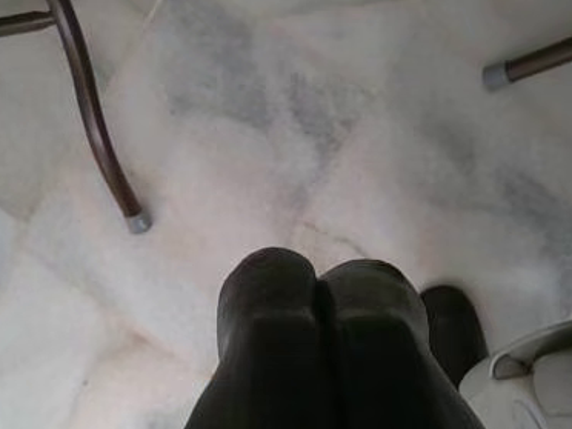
**Question:** Find the distance between the surface at (529, 383) and the surface at (60, 386). In inches, please.
**Answer:** The distance from the surface at (529, 383) to the surface at (60, 386) is 21.8 inches.

**Question:** distance the surface at (515, 295) and the surface at (231, 25)
In inches, please.
**Answer:** The straight-line distance between the surface at (515, 295) and the surface at (231, 25) is 15.9 inches.

**Question:** What's the depth of the surface at (515, 295) in this frame in inches?
**Answer:** In this image, the depth of the surface at (515, 295) is roughly 24.2 inches.

